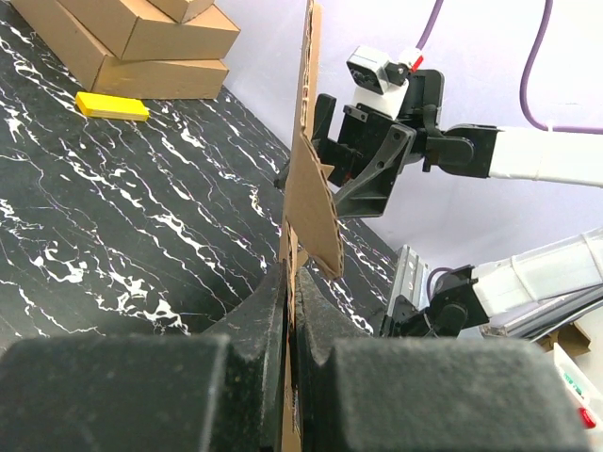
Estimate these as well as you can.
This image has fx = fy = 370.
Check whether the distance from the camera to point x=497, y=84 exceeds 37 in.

no

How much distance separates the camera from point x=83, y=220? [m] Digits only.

0.359

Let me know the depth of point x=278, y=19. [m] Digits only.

0.733

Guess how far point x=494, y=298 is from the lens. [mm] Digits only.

478

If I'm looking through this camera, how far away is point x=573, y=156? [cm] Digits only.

39.6

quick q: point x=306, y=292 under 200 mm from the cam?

yes

